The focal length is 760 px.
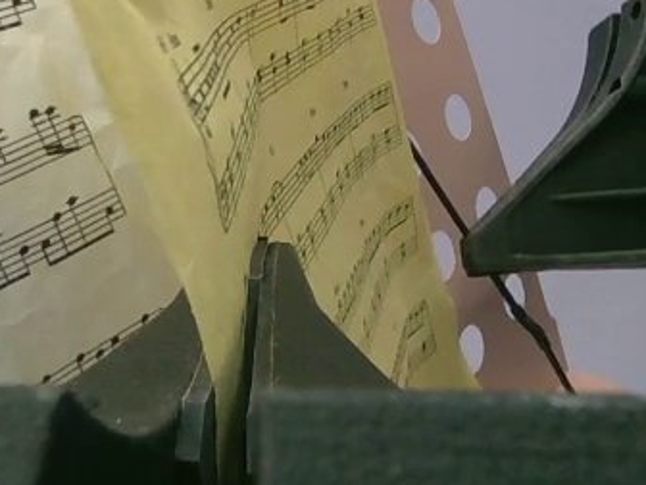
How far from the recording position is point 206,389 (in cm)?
8.0

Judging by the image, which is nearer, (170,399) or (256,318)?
(170,399)

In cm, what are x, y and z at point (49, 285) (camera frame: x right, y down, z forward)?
(-6.2, 1.0, 16.9)

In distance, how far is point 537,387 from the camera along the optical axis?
0.344 m

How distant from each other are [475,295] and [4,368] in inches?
8.02

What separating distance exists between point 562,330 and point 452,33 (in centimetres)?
45.3

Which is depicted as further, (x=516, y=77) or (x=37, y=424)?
(x=516, y=77)

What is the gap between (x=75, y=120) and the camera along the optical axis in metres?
0.173

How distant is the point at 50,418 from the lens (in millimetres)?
36

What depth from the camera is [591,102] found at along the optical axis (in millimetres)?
282

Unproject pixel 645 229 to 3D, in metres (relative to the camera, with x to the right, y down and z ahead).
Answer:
(0.112, -0.005, 0.267)

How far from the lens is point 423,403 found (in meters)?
0.035

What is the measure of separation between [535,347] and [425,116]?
120mm

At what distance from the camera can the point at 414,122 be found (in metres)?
0.293

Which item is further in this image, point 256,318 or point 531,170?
point 531,170

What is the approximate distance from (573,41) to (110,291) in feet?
1.554

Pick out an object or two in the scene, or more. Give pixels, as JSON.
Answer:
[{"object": "yellow sheet-music page", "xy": [264, 60]}]

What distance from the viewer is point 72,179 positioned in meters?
0.172
